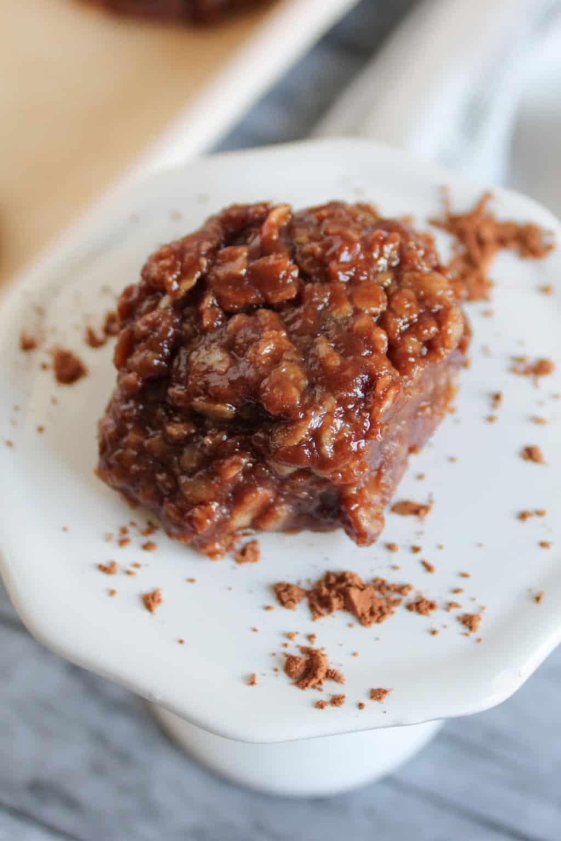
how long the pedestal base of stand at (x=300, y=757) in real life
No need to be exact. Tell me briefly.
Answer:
around 5 centimeters
